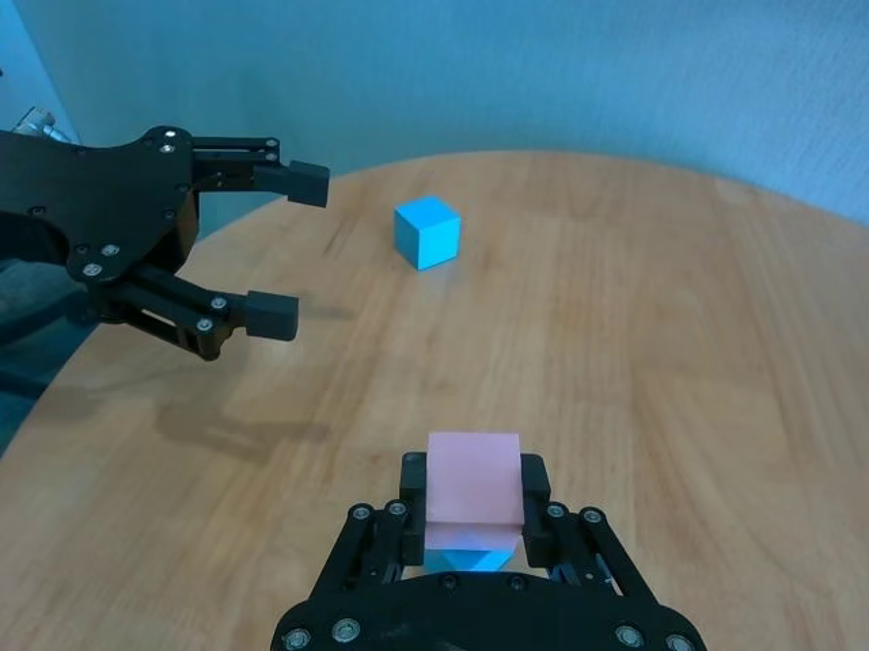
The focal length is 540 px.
the light blue block @ x=427, y=223 grip opening:
42 mm
width (the pink block @ x=471, y=468):
29 mm
the light blue block @ x=427, y=223 distance from viewpoint:
324 mm
